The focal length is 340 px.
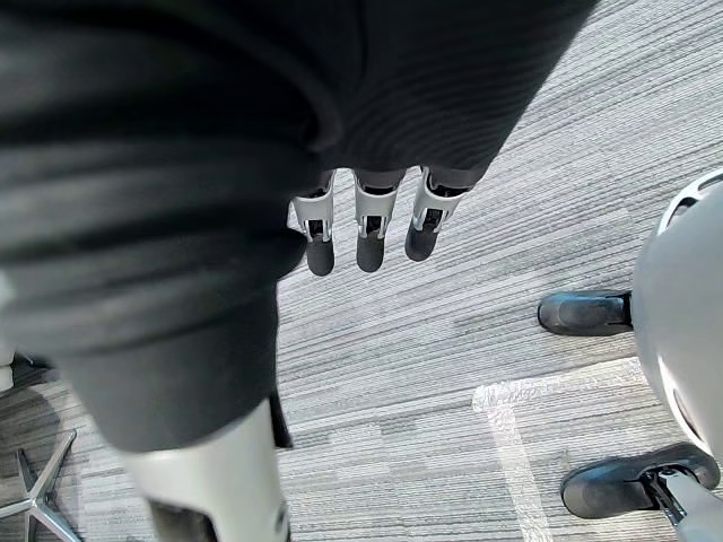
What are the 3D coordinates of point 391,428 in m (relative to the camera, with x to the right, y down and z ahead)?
(0.072, 0.252, 0.600)

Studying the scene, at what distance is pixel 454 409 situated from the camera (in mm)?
559

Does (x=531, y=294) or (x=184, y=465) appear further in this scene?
(x=531, y=294)

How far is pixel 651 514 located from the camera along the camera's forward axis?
1.457 ft

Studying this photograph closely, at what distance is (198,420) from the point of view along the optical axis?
0.06 metres

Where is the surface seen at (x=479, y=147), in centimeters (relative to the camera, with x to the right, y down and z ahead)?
(3.0, -3.2, 7.8)

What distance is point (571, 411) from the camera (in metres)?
0.49

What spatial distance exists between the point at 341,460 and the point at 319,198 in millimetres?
630

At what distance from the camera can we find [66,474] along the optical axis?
1013 millimetres

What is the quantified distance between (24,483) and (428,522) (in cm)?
117.1

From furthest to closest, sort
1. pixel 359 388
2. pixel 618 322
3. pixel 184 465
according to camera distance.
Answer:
pixel 359 388
pixel 618 322
pixel 184 465

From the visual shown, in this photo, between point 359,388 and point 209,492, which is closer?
point 209,492

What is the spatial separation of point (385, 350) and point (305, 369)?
176 millimetres

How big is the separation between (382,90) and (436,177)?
0.05 metres

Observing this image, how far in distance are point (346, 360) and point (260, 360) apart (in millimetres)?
596

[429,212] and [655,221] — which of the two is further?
[655,221]

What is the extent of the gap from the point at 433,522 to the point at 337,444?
7.95 inches

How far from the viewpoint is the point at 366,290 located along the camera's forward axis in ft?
2.10

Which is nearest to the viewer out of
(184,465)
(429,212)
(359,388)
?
(184,465)

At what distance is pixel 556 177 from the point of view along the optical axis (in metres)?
0.53

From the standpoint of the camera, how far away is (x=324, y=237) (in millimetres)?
148

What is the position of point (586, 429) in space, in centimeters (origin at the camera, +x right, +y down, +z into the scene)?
(33.6, 20.5, 48.3)

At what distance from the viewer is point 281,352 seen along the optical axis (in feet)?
2.33
